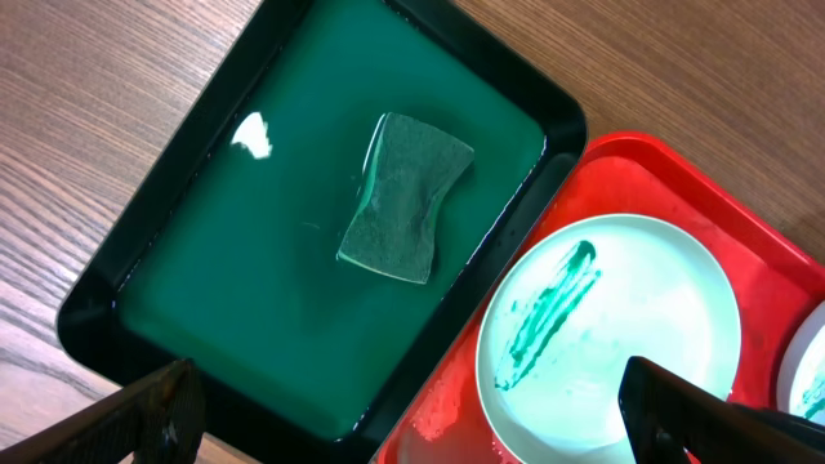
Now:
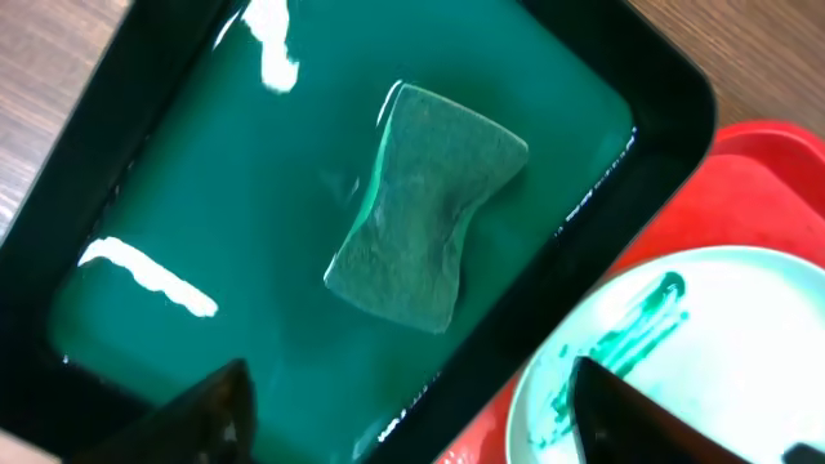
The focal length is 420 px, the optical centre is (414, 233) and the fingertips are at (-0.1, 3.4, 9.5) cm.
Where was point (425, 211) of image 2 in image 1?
[407, 195]
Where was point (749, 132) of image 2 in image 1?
[618, 138]
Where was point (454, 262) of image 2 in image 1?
[430, 232]
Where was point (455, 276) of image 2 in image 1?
[431, 242]
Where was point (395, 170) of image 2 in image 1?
[385, 168]
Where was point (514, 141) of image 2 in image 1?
[463, 145]
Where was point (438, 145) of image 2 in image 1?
[414, 149]
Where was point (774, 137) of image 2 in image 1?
[635, 142]
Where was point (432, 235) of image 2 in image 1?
[413, 211]
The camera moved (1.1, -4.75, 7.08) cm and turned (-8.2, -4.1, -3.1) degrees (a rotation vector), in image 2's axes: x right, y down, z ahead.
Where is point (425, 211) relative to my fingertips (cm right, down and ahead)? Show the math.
Match in image 1: (407, 195)
Lens distortion: small
With the camera's turn undone = (407, 195) rotated by (8.2, 4.1, 3.1) degrees = (441, 134)
Disparity in y = 134 − 211 = -77 px
Pixels from centre = 134 − 233 = -99 px
Depth = (focal length × move down − pixels from centre × move ahead) / disparity = (420 × (-4.75) − (-99) × 7.08) / (-77) = (-1995 − (-700.92)) / (-77) = -1294.08 / (-77) = 16.8 cm
Right of the camera = (x − centre x) × depth / focal length = (425 − 414) × 16.8 / 420 = 0.4 cm
Down from the camera = (y − centre y) × depth / focal length = (211 − 233) × 16.8 / 420 = -0.9 cm
Offset = (right, down, depth) − fingertips = (0.4, -0.9, 16.8) − (-0.1, 3.4, 9.5) = (0.5, -4.3, 7.3) cm
Is that point where the fingertips would close? no
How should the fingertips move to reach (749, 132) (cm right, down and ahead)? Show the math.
Match in image 1: (618, 138)
Lens distortion: small
With the camera's turn undone = (618, 138) rotated by (8.2, 4.1, 3.1) degrees = (674, 80)
Disparity in x = 674 − 749 = -75 px
Pixels from centre = 674 − 414 = 260 px
Depth = (focal length × move right − pixels from centre × move ahead) / disparity = (420 × 1.1 − 260 × 7.08) / (-75) = (462 − 1840.8) / (-75) = -1378.8 / (-75) = 18.4 cm
Right of the camera ≈ 14.9 cm
Down from the camera ≈ -4.5 cm
Offset = (right, down, depth) − fingertips = (14.9, -4.5, 18.4) − (-0.1, 3.4, 9.5) = (15.0, -7.9, 8.9) cm
Is that point where the fingertips would close? no
